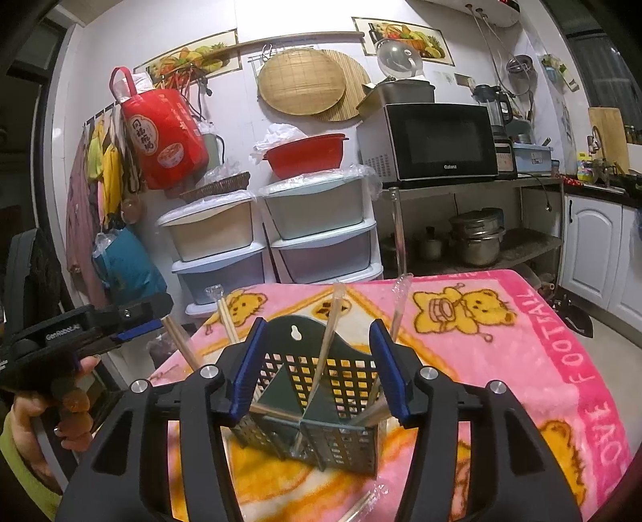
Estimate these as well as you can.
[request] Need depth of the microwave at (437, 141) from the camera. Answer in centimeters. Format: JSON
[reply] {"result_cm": 65.6}
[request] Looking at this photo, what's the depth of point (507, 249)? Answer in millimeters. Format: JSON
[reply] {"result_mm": 963}
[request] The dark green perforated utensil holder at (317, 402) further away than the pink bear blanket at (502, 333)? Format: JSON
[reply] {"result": false}
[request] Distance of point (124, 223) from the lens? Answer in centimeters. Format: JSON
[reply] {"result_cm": 81.9}
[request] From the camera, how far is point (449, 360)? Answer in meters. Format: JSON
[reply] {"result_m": 0.314}
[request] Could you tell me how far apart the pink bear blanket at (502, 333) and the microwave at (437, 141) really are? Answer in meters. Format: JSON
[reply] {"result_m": 0.619}
